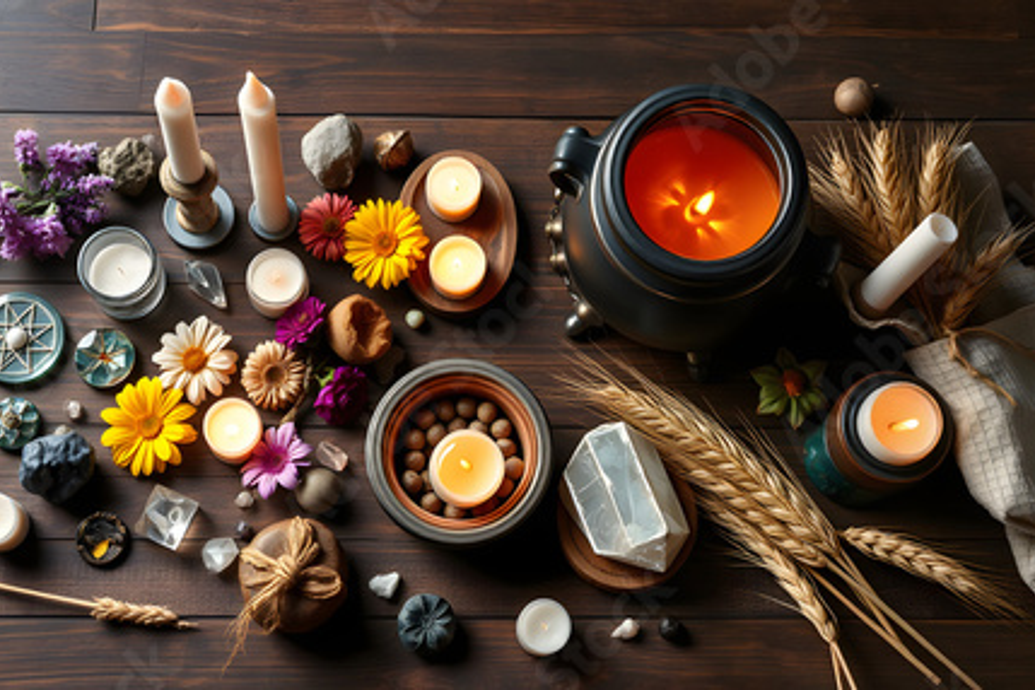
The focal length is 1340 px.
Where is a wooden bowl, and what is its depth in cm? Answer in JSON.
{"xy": [442, 389], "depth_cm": 85.4}
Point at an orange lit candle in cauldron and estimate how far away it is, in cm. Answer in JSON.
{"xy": [700, 189], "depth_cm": 83.2}
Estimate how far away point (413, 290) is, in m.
0.904
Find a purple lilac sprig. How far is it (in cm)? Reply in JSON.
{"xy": [27, 203], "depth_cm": 90.7}
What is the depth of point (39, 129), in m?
0.936
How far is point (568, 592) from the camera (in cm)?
87.0
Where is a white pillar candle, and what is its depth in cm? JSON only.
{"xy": [264, 153], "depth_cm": 85.5}
